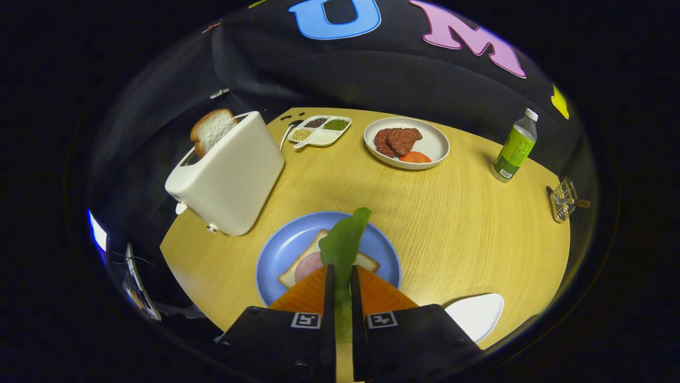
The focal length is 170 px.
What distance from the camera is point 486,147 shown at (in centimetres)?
35.2

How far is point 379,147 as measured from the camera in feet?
1.181

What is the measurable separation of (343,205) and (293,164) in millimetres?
180

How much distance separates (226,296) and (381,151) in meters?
0.459

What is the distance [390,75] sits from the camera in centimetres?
39.8

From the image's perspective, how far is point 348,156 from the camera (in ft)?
1.243

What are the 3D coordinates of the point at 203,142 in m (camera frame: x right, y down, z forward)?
(-0.205, -0.092, 0.177)

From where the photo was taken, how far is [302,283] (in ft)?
0.355

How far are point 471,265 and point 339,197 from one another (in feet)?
0.876

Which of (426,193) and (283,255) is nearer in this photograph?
(283,255)

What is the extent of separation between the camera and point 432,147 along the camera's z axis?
0.363 m

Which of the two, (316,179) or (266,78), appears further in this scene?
(266,78)

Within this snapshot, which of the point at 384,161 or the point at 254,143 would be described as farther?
the point at 384,161

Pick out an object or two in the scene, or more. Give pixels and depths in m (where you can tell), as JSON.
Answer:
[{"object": "leafy greens", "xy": [344, 246]}, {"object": "bread", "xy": [366, 261], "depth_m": 0.204}, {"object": "blue plate", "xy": [281, 250], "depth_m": 0.245}]

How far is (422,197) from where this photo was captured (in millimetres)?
291

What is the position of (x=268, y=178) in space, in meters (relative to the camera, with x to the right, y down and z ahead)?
(-0.148, -0.045, 0.314)

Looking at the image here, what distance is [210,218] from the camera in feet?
0.715

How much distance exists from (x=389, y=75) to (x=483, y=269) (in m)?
0.614
